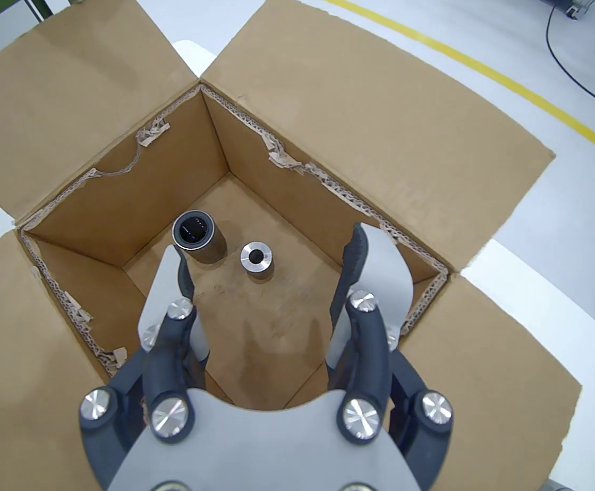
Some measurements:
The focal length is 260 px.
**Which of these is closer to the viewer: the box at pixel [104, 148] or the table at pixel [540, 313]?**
box

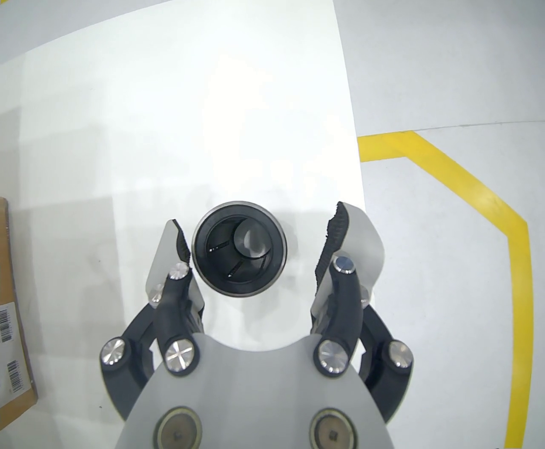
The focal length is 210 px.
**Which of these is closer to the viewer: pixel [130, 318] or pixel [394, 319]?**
pixel [130, 318]

